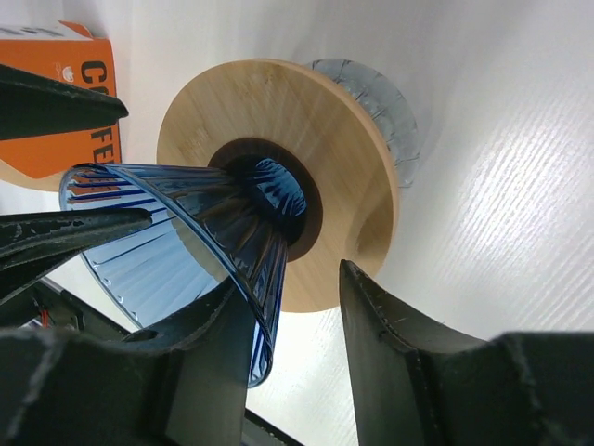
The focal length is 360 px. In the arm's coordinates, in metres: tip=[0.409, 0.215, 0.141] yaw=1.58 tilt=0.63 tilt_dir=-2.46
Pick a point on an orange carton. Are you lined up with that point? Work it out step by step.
Orange carton: at (54, 155)
Where the gripper would land if lowered vertically: (298, 266)
Offset right in the picture: about -0.231 m
Offset up in the picture: about 0.016 m
Picture right, in the arm's axes = (cos(yaw), sin(yaw)) = (cos(1.58), sin(1.58)) = (-0.009, 1.000)
Picture up, in the arm's axes = (-sin(yaw), cos(yaw)) = (-1.000, -0.009)
Move = offset right * picture right + offset up * picture up = -0.231 * (-0.009, 1.000) + 0.016 * (-1.000, -0.009) = (-0.014, -0.231) m
Goal = tip + move = (0.409, 0.215) + (-0.014, -0.231) = (0.395, -0.016) m
Distance to move = sqrt((-0.014)^2 + (-0.231)^2) = 0.231 m
Lined up (within 0.02 m)? 0.231 >= 0.02, so no
